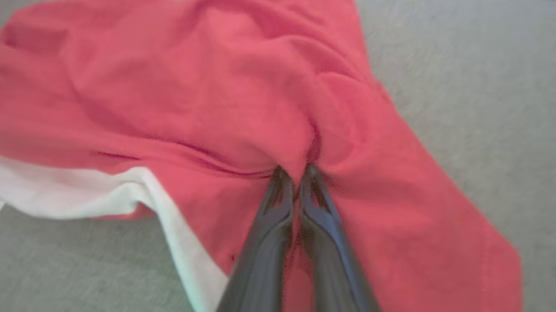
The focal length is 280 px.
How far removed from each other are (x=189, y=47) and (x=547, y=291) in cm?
20.1

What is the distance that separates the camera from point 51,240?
13.7cm

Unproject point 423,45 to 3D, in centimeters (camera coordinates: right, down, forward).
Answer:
(10.1, -7.7, 18.4)

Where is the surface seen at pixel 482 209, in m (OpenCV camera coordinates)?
(0.096, 0.025, 0.123)

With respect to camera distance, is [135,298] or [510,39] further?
[510,39]

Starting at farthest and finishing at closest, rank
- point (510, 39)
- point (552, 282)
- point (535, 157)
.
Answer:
point (510, 39)
point (535, 157)
point (552, 282)

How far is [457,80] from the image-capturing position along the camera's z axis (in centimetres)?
16.5

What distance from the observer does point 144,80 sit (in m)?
0.14

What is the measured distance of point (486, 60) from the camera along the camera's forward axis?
0.573 feet

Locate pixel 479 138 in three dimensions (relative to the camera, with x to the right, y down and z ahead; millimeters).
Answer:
(109, -10, 142)

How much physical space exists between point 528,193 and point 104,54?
23.4 centimetres

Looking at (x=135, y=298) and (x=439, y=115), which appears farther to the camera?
(x=439, y=115)

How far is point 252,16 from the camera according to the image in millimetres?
151

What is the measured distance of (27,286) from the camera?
127mm

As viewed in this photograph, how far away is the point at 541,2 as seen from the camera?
21.3cm

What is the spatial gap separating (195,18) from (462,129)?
16.0cm

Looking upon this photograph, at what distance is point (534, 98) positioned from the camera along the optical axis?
15.7 centimetres

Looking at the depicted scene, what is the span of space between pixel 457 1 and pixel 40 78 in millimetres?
304

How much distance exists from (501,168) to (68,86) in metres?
0.24

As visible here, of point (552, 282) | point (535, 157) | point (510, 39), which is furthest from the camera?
point (510, 39)

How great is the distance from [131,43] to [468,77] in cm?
20.3

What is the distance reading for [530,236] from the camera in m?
0.12

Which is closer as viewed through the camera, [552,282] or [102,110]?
[552,282]
